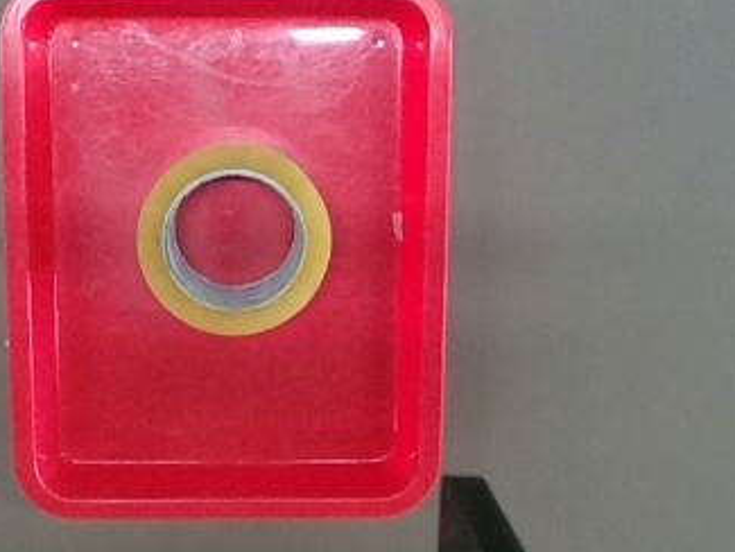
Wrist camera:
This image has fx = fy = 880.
How much further along its pointing direction must the tool tip go to reach the level of the tray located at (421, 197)? Give it in centimetres. 37.4 centimetres forward.
How far do I shift left or right to line up with the tray? Give it in centimetres. That's 12.1 centimetres to the right.
In the wrist-mounted camera's picture, how far above or below the tool's aim does the tray appear? Give it in centimetres. 0.4 centimetres up relative to the gripper axis.
